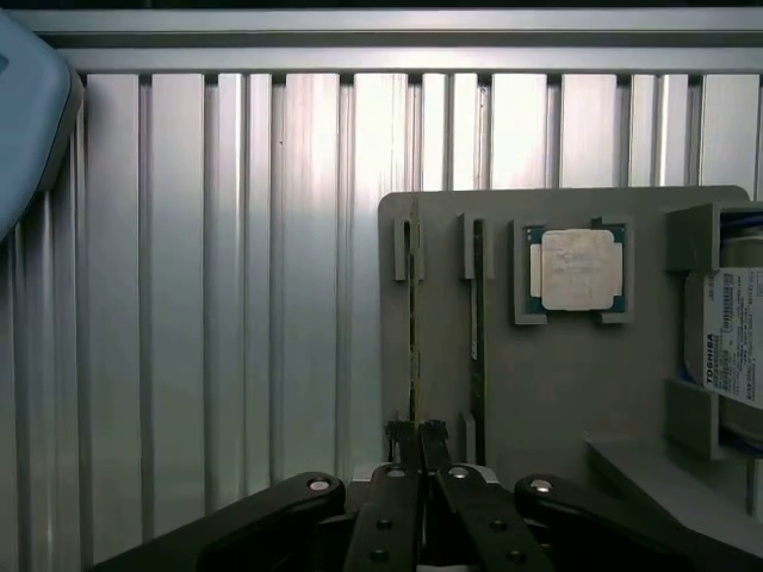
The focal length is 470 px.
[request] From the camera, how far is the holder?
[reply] About 265 millimeters
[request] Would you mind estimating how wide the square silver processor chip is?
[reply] About 42 millimeters
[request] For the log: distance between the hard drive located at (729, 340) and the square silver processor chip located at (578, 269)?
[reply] About 75 millimeters
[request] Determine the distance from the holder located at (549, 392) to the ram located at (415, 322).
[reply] About 86 millimeters
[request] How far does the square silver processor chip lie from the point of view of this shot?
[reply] About 249 millimeters
